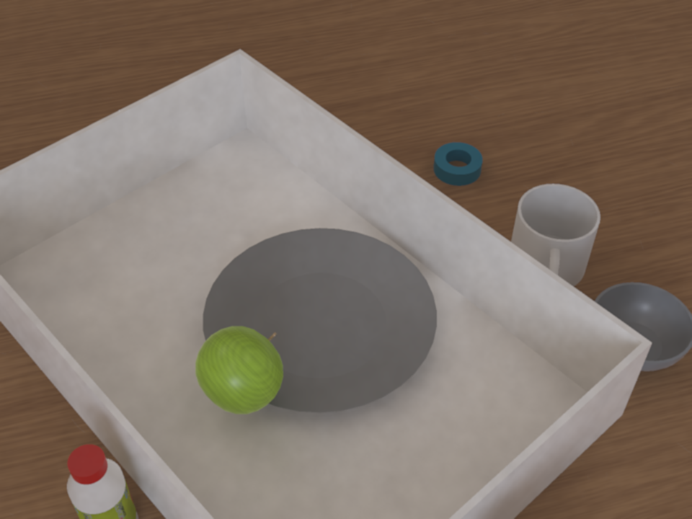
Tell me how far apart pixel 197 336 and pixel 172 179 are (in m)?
0.25

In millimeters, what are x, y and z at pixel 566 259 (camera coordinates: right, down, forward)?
(236, 0, 987)

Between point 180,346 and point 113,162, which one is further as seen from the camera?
point 113,162

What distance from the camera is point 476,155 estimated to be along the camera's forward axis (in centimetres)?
114.9

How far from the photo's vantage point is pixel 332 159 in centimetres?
108.2

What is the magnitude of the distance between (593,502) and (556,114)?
562 mm

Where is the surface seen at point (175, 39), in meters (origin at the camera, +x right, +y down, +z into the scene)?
(-0.248, -0.320, 1.344)

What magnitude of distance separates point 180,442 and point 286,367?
0.13 meters

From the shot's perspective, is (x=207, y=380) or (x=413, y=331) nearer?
(x=207, y=380)

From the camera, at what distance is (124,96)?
1.26 metres

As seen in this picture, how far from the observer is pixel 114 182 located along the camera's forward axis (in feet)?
3.60

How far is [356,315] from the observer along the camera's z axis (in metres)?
0.99

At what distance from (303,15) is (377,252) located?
20.00 inches

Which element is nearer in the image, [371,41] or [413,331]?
[413,331]

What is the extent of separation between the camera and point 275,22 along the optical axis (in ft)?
4.50

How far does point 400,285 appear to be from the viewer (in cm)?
101.1

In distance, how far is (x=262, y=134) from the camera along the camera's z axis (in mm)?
1184
